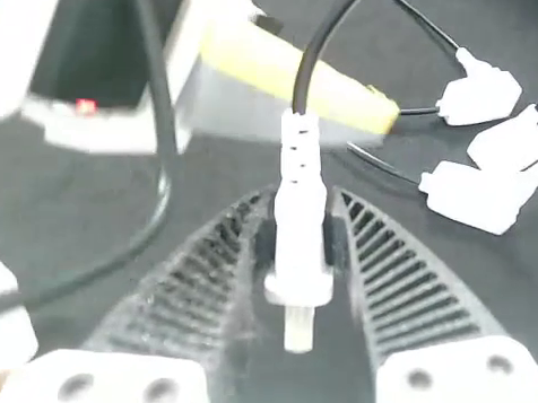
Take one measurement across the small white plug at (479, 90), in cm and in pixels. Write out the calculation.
Actual span ≈ 4.9 cm
Endpoints: (462, 125), (492, 65)
Span in the image = √((492 − 462)² + (125 − 65)²) = 67 px
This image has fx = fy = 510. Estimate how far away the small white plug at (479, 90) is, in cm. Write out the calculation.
Depth = focal length × actual span ÷ span in the image = 510 × 4.9 ÷ 67 = 37.3 cm
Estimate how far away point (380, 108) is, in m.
0.151
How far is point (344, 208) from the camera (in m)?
0.120
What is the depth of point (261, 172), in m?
0.312
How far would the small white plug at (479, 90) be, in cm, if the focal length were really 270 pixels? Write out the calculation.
Depth = focal length × actual span ÷ span in the image = 270 × 4.9 ÷ 67 = 19.7 cm
